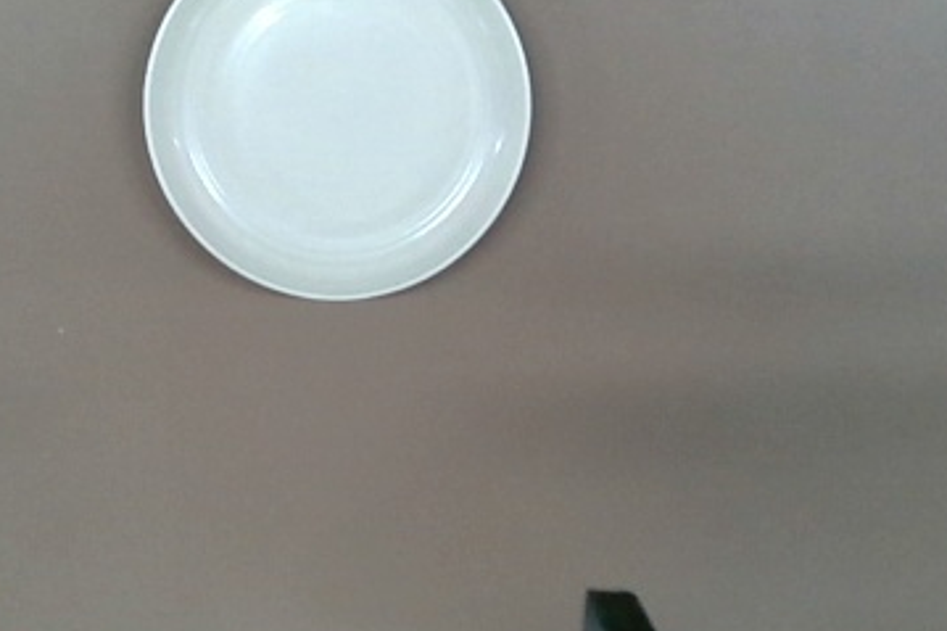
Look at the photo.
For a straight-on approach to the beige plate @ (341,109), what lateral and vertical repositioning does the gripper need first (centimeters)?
Right 0.5 centimetres and up 8.5 centimetres
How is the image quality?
Slightly soft and grainy, with dull lighting.
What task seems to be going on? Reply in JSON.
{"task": "unclear", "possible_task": "approaching a plate or placing something on it"}
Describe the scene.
A pale, empty round plate lies on a plain brownish-grey surface, cut off by the top edge of the photo. A dark tip, probably part of the gripper, pokes in at the bottom edge. The rest of the surface is bare apart from soft shadows and a tiny speck.
